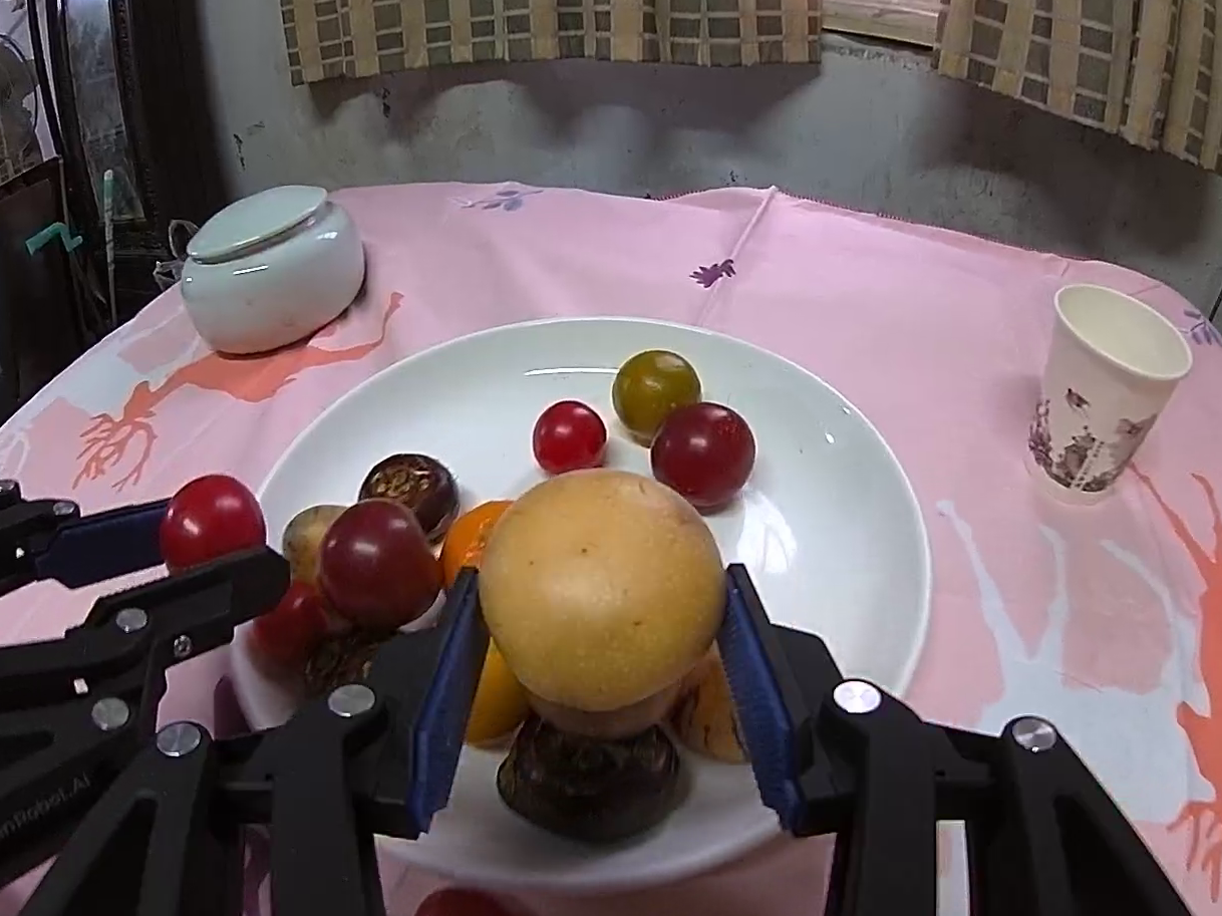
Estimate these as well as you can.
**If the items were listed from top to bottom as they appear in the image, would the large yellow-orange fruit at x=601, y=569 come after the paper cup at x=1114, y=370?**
yes

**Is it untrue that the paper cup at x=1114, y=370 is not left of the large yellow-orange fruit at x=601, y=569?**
no

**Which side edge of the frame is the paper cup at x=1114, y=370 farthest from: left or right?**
left

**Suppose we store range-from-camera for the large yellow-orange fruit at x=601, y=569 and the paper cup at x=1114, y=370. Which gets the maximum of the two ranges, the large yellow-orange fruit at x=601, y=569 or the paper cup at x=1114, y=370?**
the paper cup

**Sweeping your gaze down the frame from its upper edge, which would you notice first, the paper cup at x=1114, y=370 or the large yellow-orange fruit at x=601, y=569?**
the paper cup

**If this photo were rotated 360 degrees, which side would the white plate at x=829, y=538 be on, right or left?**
right

